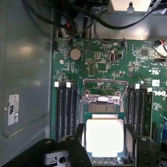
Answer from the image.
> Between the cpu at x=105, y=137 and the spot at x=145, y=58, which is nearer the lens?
The cpu at x=105, y=137
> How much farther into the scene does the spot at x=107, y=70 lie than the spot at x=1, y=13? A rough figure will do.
12 cm
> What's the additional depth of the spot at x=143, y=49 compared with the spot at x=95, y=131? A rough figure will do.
10 cm
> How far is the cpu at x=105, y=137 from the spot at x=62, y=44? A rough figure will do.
18 cm
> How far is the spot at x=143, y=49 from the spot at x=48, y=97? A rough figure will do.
19 cm
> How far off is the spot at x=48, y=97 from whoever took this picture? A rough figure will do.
25 cm
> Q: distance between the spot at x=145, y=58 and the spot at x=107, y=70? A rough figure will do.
7 cm
